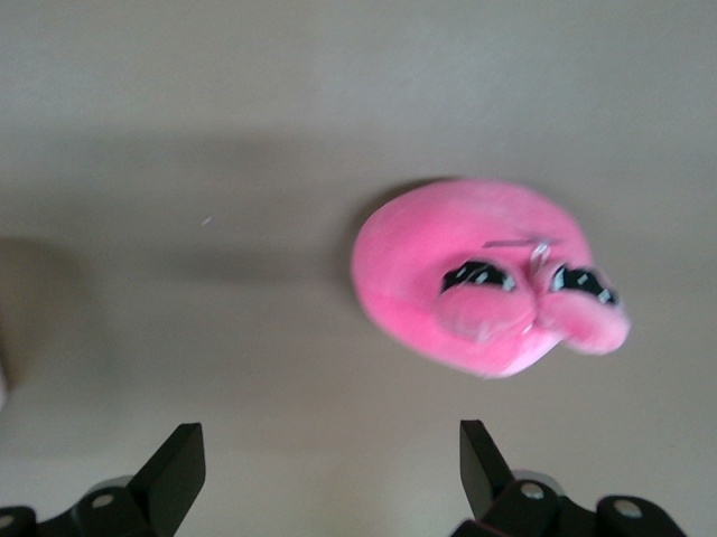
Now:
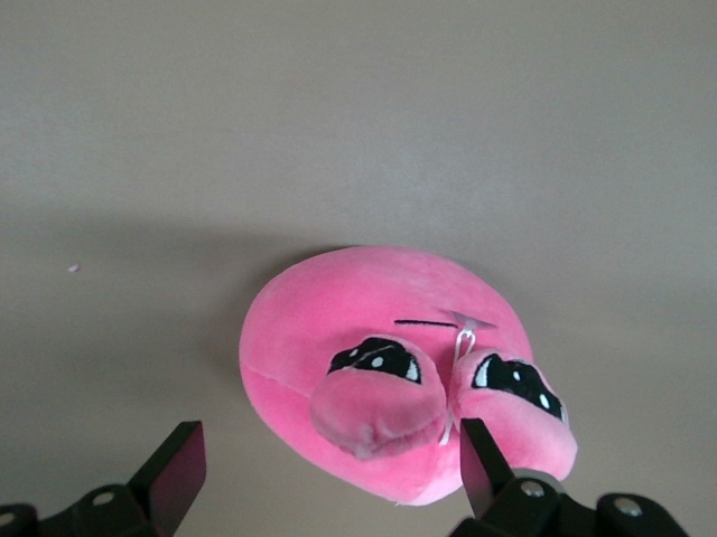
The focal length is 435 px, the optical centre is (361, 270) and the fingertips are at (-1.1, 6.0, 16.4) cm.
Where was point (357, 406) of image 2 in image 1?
[474, 310]
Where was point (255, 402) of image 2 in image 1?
[377, 312]
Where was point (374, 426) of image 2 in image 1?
[487, 323]
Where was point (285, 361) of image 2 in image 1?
[399, 282]
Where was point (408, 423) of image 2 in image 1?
[510, 319]
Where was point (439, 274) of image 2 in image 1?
[514, 201]
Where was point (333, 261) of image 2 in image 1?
[425, 197]
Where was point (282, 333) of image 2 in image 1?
[394, 261]
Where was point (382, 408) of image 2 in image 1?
[492, 310]
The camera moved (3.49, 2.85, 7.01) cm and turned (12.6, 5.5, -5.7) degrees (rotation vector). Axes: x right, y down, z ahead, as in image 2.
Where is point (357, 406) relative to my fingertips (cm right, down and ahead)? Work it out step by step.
Match in image 1: (474, 310)
Lens distortion: small
Corrected for the turn = (474, 310) rotated by (-12.6, -5.5, 5.7) degrees = (425, 418)
Shift in x = 425 - 357 = 68 px
Pixels from centre = 425 - 361 = 64 px
Depth = (focal length * move right - pixels from centre * move ahead) / shift = (435 * 3.49 - 64 * 7.01) / 68 = (1518.15 - 448.64) / 68 = 1069.51 / 68 = 15.7 cm
Right of the camera = (x - centre x) * depth / focal length = (357 - 361) * 15.7 / 435 = -0.1 cm
Down from the camera = (y - centre y) * depth / focal length = (406 - 270) * 15.7 / 435 = 4.9 cm
From the fingertips = (right, down, depth) - fingertips = (-0.1, 4.9, 15.7) - (-1.1, 6.0, 16.4) = (1.0, -1.1, -0.7) cm
Between the fingers? maybe
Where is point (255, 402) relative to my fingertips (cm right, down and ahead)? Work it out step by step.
Match in image 1: (377, 312)
Lens distortion: small
Corrected for the turn = (377, 312) rotated by (-12.6, -5.5, 5.7) degrees = (325, 412)
Shift in x = 325 - 255 = 70 px
Pixels from centre = 325 - 361 = -36 px
Depth = (focal length * move right - pixels from centre * move ahead) / shift = (435 * 3.49 - (-36) * 7.01) / 70 = (1518.15 - (-252.36)) / 70 = 1770.51 / 70 = 25.3 cm
Right of the camera = (x - centre x) * depth / focal length = (255 - 361) * 25.3 / 435 = -6.2 cm
Down from the camera = (y - centre y) * depth / focal length = (402 - 270) * 25.3 / 435 = 7.7 cm
From the fingertips = (right, down, depth) - fingertips = (-6.2, 7.7, 25.3) - (-1.1, 6.0, 16.4) = (-5.1, 1.7, 8.9) cm
Between the fingers? no
